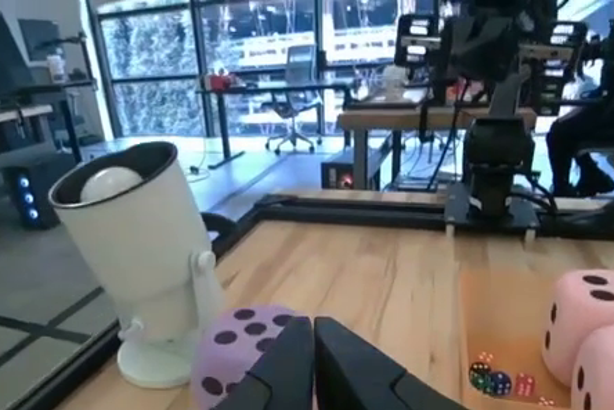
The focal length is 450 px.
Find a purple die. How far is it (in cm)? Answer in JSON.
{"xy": [242, 331], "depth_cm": 33.1}
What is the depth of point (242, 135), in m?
5.006
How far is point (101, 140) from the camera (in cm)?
516.5
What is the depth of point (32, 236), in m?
3.288
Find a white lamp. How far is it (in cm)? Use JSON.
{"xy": [123, 202], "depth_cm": 32.2}
